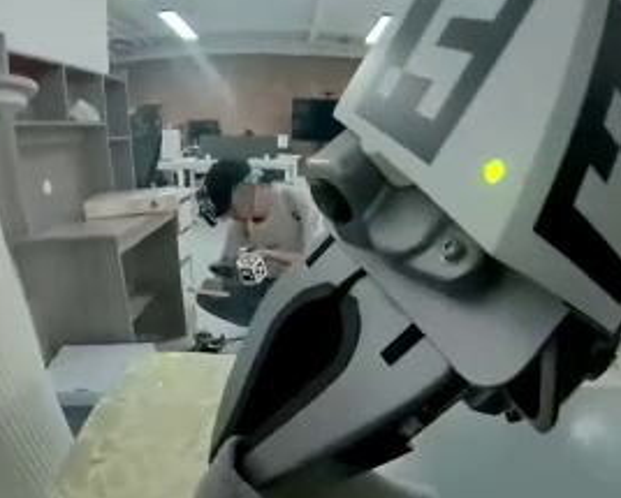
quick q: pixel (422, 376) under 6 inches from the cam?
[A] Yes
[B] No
[A] Yes
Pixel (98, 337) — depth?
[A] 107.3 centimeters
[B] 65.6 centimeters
[A] 107.3 centimeters
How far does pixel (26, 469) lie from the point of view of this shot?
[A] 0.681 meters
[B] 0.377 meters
[B] 0.377 meters
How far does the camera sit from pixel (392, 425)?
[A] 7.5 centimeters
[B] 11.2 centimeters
[B] 11.2 centimeters
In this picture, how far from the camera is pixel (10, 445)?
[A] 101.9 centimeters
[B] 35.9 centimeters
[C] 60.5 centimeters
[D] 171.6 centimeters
[B] 35.9 centimeters
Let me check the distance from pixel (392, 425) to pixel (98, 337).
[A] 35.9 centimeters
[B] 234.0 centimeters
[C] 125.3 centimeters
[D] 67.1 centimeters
[C] 125.3 centimeters
